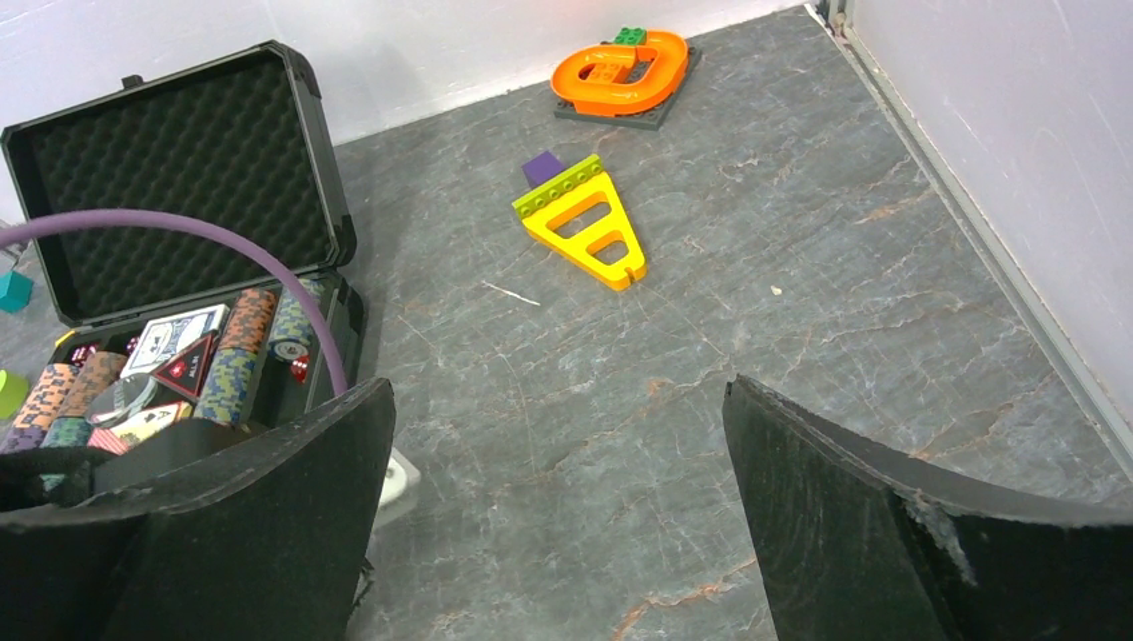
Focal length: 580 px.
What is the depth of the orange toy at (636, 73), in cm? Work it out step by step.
Real span ≈ 14.3 cm
Endpoints: (558, 95), (688, 59)
Apparent span = √((688 − 558)² + (95 − 59)²) = 135 px
Depth = focal length × real span / apparent span = 580 × 14.3 / 135 = 61.4 cm
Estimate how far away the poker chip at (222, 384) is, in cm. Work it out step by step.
Real span ≈ 3.5 cm
Endpoints: (205, 379), (248, 391)
Apparent span = √((248 − 205)² + (391 − 379)²) = 45 px
Depth = focal length × real span / apparent span = 580 × 3.5 / 45 = 45.1 cm
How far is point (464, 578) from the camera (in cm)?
40.6
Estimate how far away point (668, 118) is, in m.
0.61
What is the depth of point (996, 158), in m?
0.47
